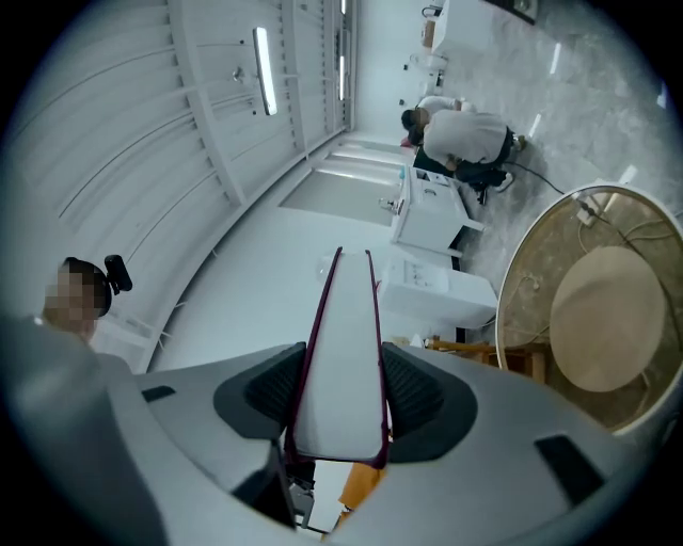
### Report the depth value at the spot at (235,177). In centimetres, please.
168.4

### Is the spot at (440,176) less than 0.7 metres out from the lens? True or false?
False

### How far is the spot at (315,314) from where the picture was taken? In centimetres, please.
133.0

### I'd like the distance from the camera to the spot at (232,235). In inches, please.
75.8

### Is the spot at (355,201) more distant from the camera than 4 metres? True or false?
False

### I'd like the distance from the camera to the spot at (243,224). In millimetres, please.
2036

